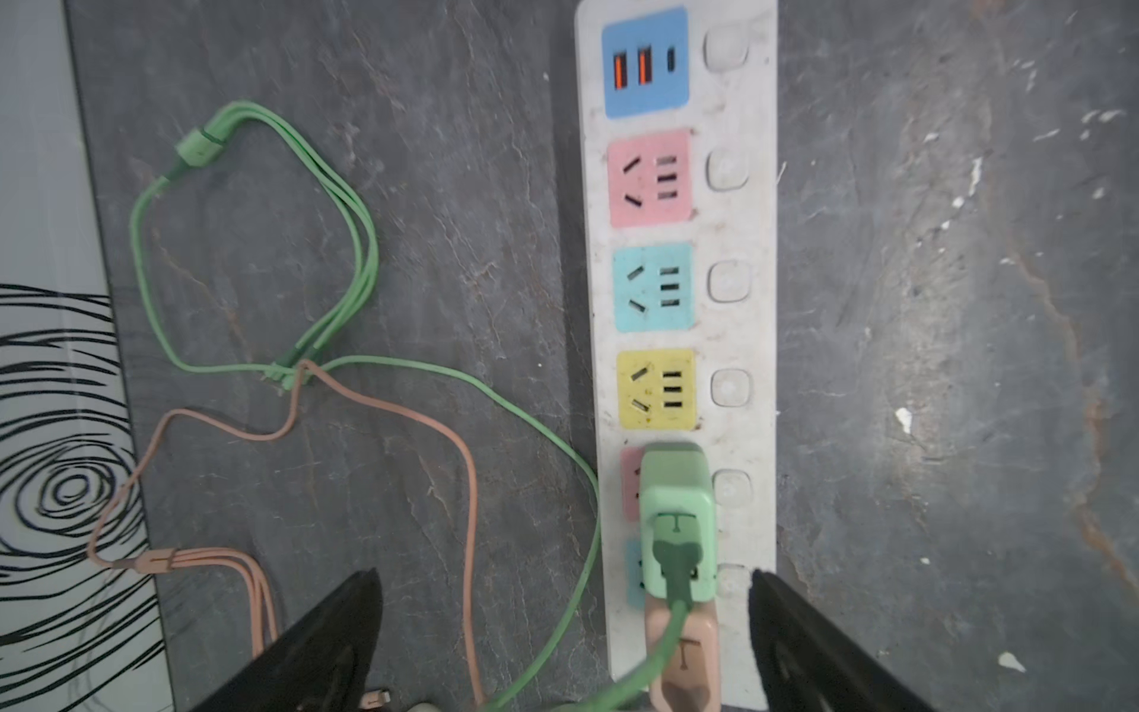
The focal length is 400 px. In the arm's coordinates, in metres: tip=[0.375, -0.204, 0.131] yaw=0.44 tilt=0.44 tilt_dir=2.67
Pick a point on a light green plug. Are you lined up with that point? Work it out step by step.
Light green plug: at (674, 463)
Going straight down, the gripper lands at: (619, 453)
Offset right in the picture ≈ 0.025 m
Offset up in the picture ≈ 0.007 m, after correcting for the viewing angle (in raw pixels, the point is below the landing spot)
Picture right, in the arm's axes = (cos(yaw), sin(yaw)) = (cos(0.44), sin(0.44)) = (0.905, 0.426)
Picture up, in the arm's axes = (-sin(yaw), cos(yaw)) = (-0.426, 0.905)
Move = offset right × picture right + offset up × picture up = 0.025 × (0.905, 0.426) + 0.007 × (-0.426, 0.905) = (0.020, 0.017) m
Goal = tip + move = (0.375, -0.204) + (0.020, 0.017) = (0.395, -0.187) m
Distance to move = √(0.020² + 0.017²) = 0.026 m
Lined up (within 0.02 m)? 0.026 ≥ 0.02, so no
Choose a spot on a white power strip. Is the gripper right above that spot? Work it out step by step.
White power strip: at (674, 63)
Going straight down, the gripper lands at: (619, 453)
Offset right in the picture ≈ 0.020 m
Offset up in the picture ≈ 0.153 m
Picture right, in the arm's axes = (cos(yaw), sin(yaw)) = (cos(0.44), sin(0.44)) = (0.905, 0.426)
Picture up, in the arm's axes = (-sin(yaw), cos(yaw)) = (-0.426, 0.905)
Move = offset right × picture right + offset up × picture up = 0.020 × (0.905, 0.426) + 0.153 × (-0.426, 0.905) = (-0.047, 0.147) m
Goal = tip + move = (0.375, -0.204) + (-0.047, 0.147) = (0.328, -0.057) m
Distance to move = √((-0.047)² + 0.147²) = 0.154 m
Lined up (within 0.02 m)? 0.154 ≥ 0.02, so no
